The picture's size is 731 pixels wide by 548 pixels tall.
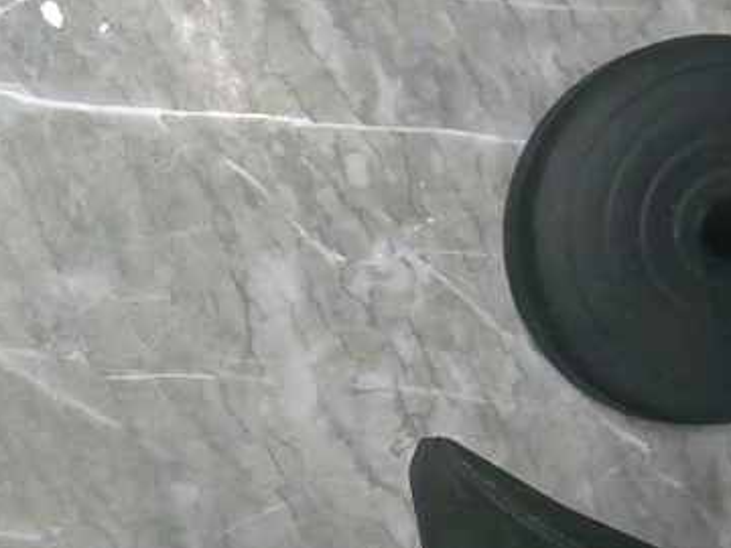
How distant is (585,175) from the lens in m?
0.263

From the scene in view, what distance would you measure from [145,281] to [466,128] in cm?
10.3

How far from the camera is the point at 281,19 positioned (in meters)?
0.260

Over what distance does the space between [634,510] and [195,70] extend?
0.182m

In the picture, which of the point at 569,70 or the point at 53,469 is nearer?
the point at 53,469

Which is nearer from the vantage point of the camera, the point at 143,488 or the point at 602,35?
the point at 143,488

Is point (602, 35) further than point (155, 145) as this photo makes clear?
Yes

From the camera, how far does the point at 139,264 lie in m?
0.249

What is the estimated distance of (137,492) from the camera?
24.6cm

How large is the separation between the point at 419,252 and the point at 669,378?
7.7 centimetres

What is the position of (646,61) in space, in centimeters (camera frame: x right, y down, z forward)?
(7.6, -5.8, 27.1)

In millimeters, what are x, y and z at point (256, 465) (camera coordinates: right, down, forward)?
(-32, 56, 253)

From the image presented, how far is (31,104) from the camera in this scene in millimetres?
244

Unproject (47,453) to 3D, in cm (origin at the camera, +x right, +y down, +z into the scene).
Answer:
(-9.2, 5.2, 24.1)

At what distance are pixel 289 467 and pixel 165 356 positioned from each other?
0.160ft

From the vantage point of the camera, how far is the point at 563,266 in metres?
0.261

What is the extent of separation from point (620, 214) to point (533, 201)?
2.3 centimetres

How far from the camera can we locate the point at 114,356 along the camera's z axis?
246 millimetres

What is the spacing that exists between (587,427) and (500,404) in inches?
1.05

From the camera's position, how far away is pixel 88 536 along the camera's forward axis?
0.242 metres

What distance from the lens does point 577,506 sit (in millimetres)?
272
